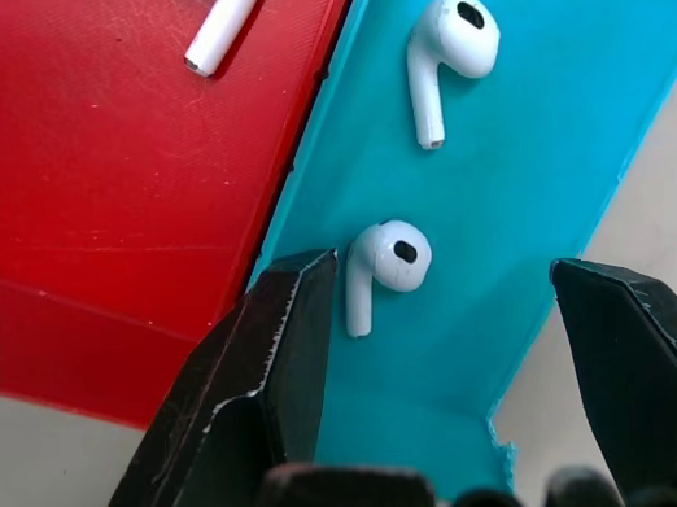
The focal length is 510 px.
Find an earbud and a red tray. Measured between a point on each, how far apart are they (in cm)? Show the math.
Earbud: pixel (391, 253), depth: about 10.5 cm
Red tray: pixel (145, 167), depth: about 10.2 cm
Gap in the image plane: about 5.2 cm
Depth gap = 10.5 - 10.2 = 0.3 cm
Total distance = sqrt(gap in the image plane^2 + depth gap^2) = sqrt(5.2^2 + 0.3^2) = 5.2 cm
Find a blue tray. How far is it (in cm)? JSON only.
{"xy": [601, 9], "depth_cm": 10.4}
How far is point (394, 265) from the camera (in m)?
0.105
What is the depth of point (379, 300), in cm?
11.6
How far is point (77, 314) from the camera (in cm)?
10.7
